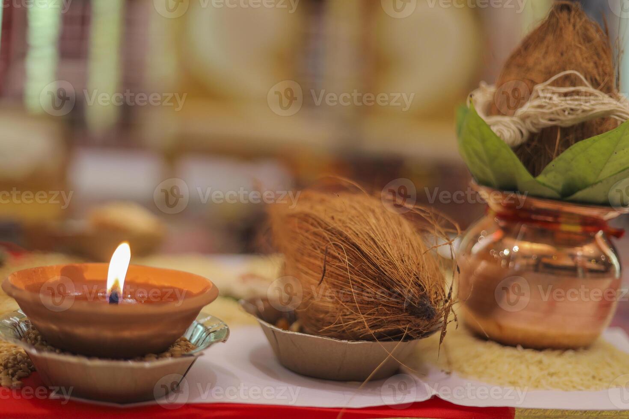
Can the hand, opened 0.17 m, get around the copper pot body seen at column 539, row 272? Return a boolean.
Answer:
True
Jaw opening for the brown coconut seen at column 361, row 267 (m)? Number only.
Answer:
0.090
Please tell me how long the lamp flame seen at column 117, row 270 is. Measure in m. Number only.
Answer:
0.036
What's the physical length of the brown coconut seen at column 361, row 267 (m)? Number only.
Answer:
0.129
